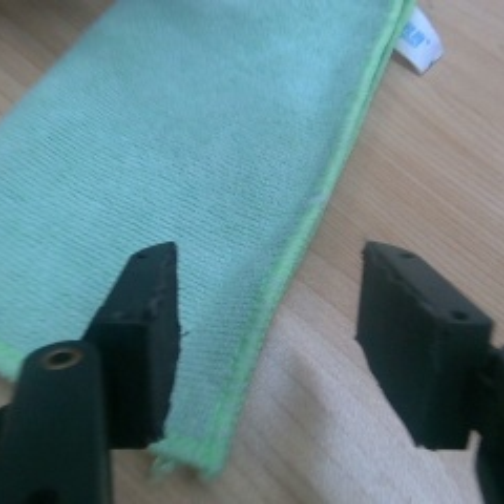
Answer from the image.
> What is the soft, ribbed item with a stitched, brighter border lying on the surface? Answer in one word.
Cloth
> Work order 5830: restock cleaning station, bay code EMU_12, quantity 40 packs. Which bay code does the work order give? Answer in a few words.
EMU_12
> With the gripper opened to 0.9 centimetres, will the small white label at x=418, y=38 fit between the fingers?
No
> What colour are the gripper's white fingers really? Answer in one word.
Black
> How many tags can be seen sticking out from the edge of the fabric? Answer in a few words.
Just one tag
